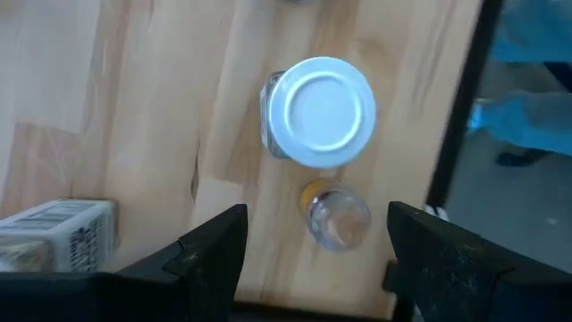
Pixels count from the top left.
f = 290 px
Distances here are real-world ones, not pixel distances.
Going straight from point (353, 47) to point (128, 88) covers 167 millimetres.
In the depth comparison of point (489, 202) and point (404, 176), the closer one is point (404, 176).
The distance from point (257, 265) to point (399, 225) is 168 millimetres.
From the camera's viewpoint, the closer of point (399, 225) and point (316, 80) is point (399, 225).
Measured from the camera, point (128, 88) is 203 millimetres away.
The 3D distance between point (404, 176) and point (489, 202) comes to 1055 millimetres.
